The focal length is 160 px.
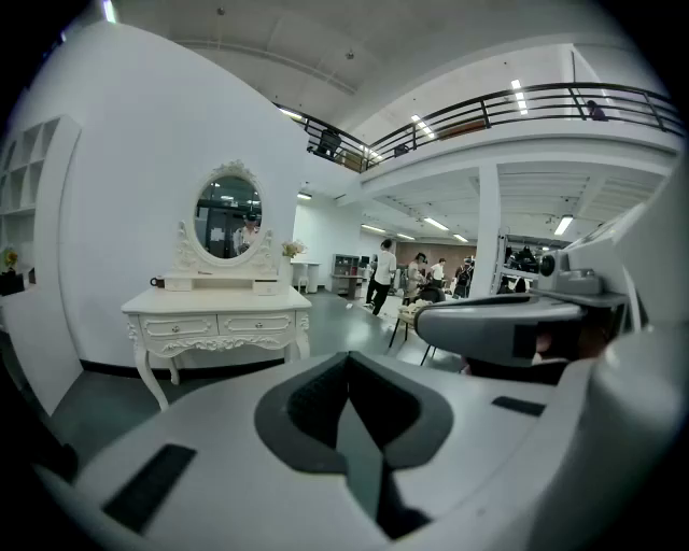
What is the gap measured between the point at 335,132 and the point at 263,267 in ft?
11.13

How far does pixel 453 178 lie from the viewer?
74.06 inches

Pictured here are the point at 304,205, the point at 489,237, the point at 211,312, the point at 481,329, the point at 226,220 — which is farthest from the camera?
the point at 304,205

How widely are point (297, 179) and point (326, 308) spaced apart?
8.015 feet

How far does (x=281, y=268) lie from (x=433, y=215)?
15.103ft

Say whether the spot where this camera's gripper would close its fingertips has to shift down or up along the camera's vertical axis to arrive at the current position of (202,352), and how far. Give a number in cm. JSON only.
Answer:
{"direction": "down", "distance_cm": 60.6}

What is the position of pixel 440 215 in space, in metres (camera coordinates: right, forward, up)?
(2.771, 4.163, 1.754)

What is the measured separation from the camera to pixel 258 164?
0.93m

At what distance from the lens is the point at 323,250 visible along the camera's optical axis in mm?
4181

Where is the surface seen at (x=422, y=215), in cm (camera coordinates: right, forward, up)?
(229.0, 439.0, 179.1)

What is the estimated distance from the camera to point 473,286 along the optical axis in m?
1.58

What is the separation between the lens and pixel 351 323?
2572mm

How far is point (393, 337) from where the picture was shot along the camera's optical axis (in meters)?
1.95

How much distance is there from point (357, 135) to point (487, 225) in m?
3.62

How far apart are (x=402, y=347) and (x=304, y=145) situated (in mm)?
2404

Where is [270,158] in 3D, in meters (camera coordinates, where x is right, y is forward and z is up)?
(-0.539, 0.969, 0.853)

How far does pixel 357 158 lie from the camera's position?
10.546 ft

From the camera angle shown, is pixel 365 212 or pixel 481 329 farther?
pixel 365 212

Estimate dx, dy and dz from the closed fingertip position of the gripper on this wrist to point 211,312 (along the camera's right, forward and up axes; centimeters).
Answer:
(-63.9, 52.3, -12.0)

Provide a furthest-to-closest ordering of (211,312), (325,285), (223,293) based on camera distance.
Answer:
(325,285)
(223,293)
(211,312)

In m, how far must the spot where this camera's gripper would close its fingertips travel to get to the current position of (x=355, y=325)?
2.52

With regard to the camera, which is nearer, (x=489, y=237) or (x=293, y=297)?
(x=293, y=297)

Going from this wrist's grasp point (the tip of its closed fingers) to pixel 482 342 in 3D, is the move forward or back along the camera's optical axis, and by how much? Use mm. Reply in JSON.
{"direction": "back", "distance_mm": 47}

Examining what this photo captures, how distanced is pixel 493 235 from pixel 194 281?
263.8cm

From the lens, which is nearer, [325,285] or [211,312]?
[211,312]

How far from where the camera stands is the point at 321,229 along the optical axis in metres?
4.05

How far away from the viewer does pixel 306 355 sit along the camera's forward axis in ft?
3.06
